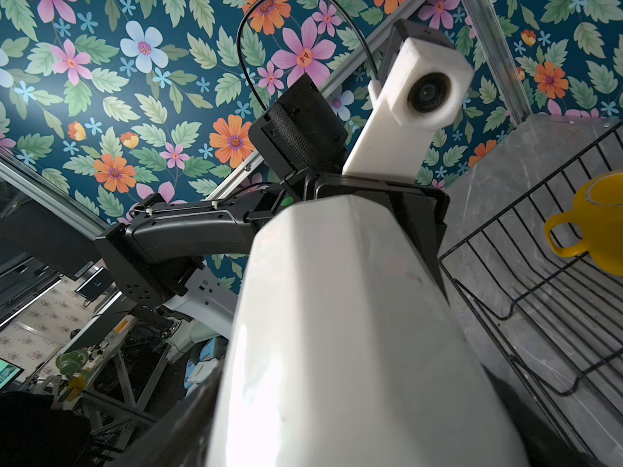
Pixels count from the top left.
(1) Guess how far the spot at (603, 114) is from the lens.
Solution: Somewhere near 45.1 cm.
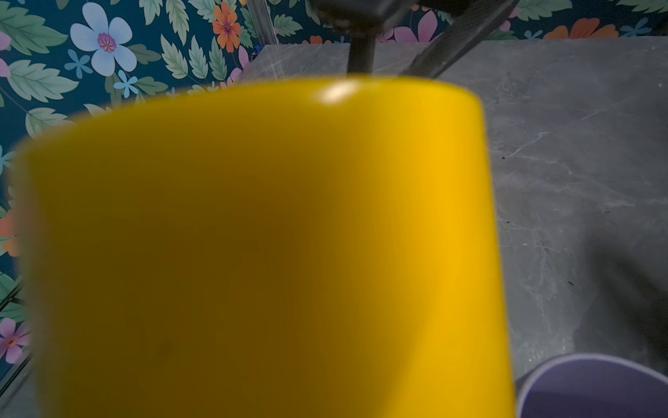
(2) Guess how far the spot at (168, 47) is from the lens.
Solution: Somewhere near 44.9 cm.
